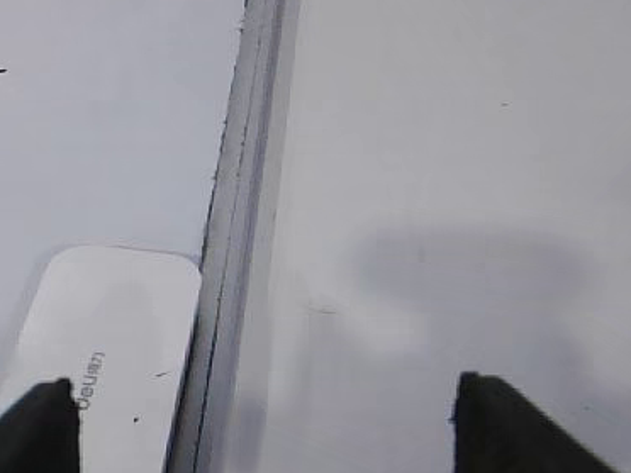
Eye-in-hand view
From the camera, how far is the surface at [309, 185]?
Approximately 41.8 cm

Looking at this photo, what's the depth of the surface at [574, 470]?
Approximately 9.2 cm

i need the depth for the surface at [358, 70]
Approximately 47.3 cm

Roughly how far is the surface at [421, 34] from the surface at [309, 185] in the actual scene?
Approximately 13.8 cm

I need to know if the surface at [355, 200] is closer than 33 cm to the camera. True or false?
False

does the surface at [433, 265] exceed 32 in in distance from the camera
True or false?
False

